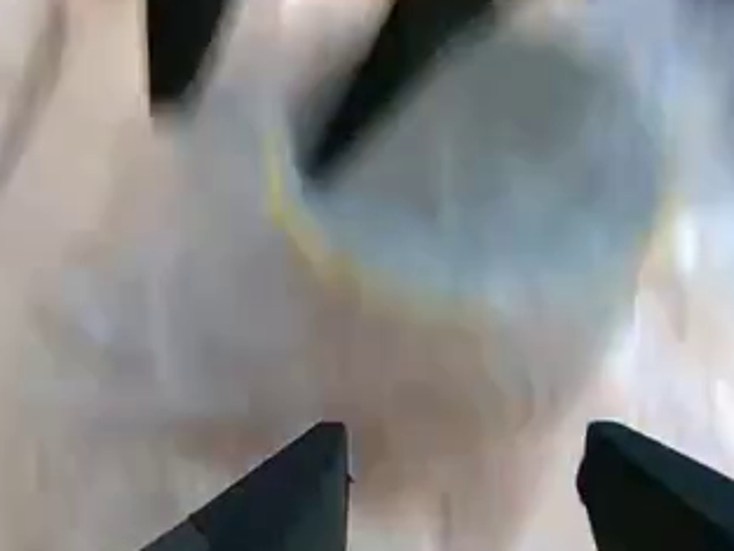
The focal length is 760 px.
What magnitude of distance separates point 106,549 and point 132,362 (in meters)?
0.053

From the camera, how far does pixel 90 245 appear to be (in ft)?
0.777

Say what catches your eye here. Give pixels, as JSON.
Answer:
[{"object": "wrapped mug", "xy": [467, 198]}]

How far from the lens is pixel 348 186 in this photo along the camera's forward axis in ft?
0.556

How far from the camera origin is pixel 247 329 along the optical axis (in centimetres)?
24.0

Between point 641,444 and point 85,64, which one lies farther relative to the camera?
point 85,64

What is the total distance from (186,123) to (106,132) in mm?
27

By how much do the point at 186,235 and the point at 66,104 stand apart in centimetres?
6.2

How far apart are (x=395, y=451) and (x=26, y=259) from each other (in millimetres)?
124

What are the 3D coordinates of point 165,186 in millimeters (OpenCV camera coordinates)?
(-66, -29, 257)

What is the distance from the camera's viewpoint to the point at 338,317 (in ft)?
0.830

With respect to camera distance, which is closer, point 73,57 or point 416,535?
point 416,535

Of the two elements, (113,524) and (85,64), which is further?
(85,64)

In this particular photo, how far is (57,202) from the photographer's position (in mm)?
240

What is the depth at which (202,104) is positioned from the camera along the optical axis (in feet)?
0.922

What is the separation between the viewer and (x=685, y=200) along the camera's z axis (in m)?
0.354

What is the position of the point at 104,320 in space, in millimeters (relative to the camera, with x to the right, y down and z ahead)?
(-76, 13, 225)

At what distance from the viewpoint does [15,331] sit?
8.46 inches
